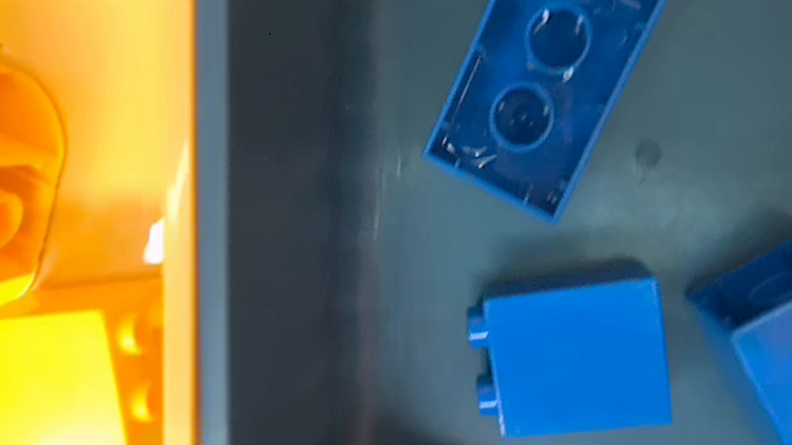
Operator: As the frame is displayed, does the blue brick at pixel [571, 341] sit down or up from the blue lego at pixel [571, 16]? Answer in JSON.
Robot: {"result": "down"}
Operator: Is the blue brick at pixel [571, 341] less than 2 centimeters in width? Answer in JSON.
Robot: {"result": false}
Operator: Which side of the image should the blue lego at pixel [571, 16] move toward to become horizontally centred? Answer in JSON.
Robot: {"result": "left"}
